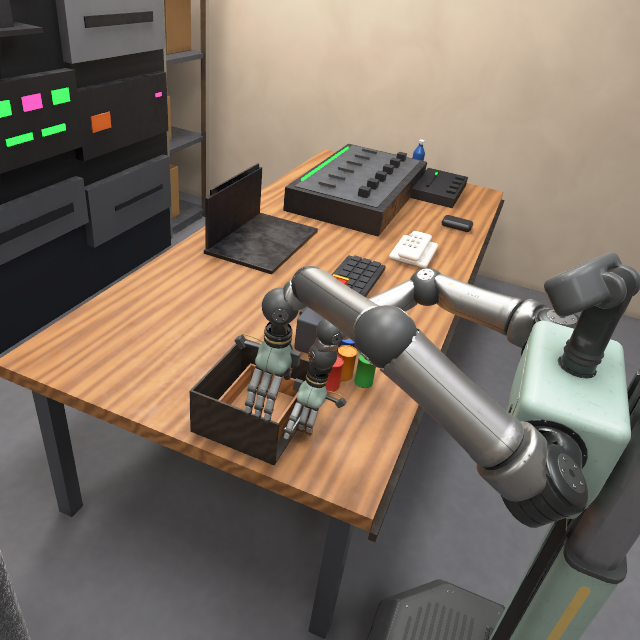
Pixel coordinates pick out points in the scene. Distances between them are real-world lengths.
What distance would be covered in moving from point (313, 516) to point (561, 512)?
1.541 meters

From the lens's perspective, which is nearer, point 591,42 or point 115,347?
point 115,347

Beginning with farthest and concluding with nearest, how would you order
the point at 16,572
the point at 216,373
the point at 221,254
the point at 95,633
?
the point at 221,254, the point at 16,572, the point at 95,633, the point at 216,373

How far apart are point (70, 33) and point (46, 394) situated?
1.831 meters

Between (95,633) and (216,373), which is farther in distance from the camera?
(95,633)

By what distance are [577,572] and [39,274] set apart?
278.5 centimetres

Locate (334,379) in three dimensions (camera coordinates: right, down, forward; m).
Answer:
(0.045, 0.184, 1.742)

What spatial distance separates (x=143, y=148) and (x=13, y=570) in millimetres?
2409

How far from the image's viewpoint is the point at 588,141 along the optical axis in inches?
136.95

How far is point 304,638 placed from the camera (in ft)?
6.089

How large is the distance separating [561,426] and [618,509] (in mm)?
248

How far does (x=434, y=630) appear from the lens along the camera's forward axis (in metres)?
1.668

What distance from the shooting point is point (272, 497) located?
230.8cm

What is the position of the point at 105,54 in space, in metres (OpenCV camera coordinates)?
(-1.081, -1.338, 2.834)

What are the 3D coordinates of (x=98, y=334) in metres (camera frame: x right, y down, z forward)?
(-0.739, 0.048, 1.877)

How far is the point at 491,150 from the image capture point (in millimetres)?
3720

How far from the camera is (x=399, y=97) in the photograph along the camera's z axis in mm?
3780

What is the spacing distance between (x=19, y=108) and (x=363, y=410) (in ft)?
6.546

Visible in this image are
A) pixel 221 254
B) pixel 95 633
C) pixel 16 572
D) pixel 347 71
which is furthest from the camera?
pixel 347 71

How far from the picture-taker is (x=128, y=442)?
2.465 m

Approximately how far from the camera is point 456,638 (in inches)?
65.15

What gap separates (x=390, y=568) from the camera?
2.102m

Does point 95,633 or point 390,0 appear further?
point 390,0
